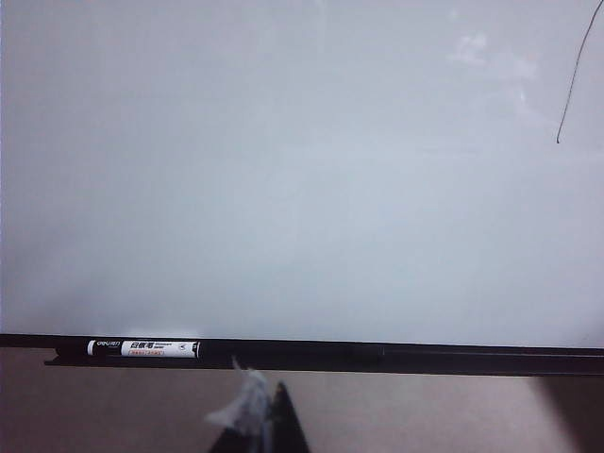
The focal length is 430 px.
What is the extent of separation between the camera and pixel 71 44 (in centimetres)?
34.1

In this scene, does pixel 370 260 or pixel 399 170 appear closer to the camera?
pixel 399 170

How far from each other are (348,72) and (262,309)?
24.7 cm

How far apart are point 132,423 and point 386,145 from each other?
1.162ft

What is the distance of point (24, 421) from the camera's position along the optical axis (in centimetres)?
41.1

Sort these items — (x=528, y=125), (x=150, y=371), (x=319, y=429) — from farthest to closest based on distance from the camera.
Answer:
1. (x=150, y=371)
2. (x=319, y=429)
3. (x=528, y=125)

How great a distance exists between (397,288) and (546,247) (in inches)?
5.68

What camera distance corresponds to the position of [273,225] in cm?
40.4

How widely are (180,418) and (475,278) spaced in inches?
12.56

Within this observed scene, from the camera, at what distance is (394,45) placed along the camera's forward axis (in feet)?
1.10

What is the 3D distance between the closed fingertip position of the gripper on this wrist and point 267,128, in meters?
0.30

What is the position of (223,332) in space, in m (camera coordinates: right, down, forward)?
(-0.094, 0.113, 0.462)

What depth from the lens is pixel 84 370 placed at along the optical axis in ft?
1.49

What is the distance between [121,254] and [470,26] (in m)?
0.37

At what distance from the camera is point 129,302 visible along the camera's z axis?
448 millimetres

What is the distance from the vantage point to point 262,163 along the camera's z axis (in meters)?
0.38

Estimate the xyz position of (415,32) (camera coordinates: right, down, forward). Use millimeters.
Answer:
(81, -150, 331)

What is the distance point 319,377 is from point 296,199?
185 mm

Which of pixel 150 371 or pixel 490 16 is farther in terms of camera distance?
pixel 150 371

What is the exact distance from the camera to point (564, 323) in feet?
1.47

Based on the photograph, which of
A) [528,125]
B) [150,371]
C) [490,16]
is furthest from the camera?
[150,371]

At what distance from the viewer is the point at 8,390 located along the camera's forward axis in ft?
1.42

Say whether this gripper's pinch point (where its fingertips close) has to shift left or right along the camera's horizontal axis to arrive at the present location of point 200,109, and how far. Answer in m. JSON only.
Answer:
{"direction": "left", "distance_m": 0.083}

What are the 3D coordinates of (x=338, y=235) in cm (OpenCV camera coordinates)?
(2.7, 0.7, 40.7)

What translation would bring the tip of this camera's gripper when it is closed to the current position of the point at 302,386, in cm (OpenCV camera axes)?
(0.2, 12.0, 33.3)

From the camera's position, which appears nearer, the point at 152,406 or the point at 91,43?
the point at 91,43

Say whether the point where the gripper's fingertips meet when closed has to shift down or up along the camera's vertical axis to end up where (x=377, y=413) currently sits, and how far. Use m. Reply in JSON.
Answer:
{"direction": "down", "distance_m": 0.139}
